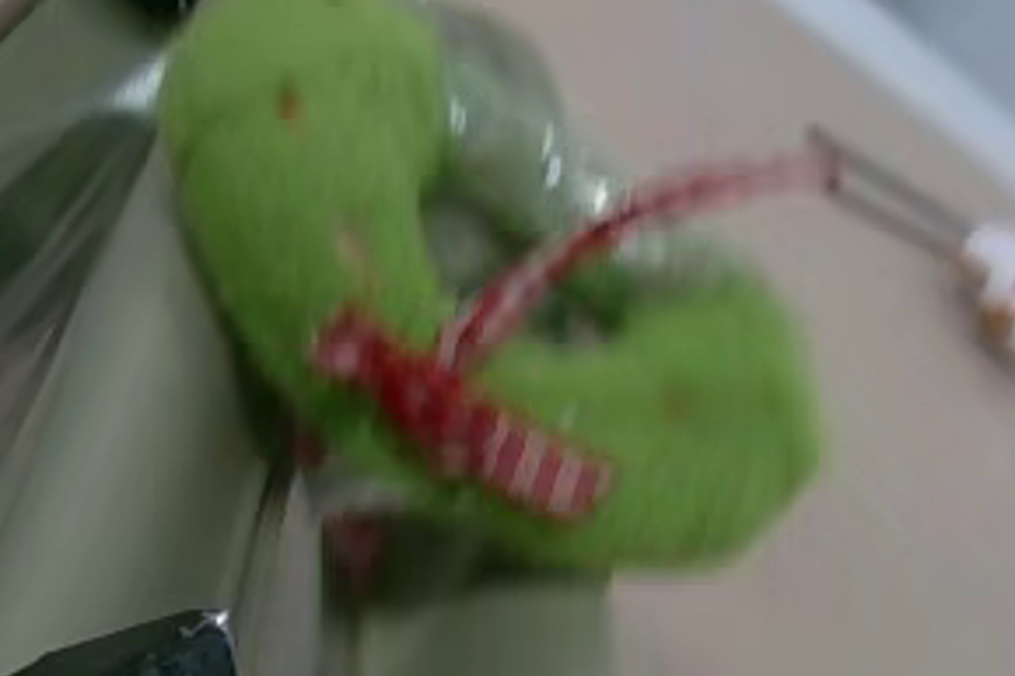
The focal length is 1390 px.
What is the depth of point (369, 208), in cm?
14.2
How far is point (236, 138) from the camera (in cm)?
14.1
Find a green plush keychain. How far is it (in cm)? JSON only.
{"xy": [652, 432], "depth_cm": 14.4}
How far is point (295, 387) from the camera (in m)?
0.143
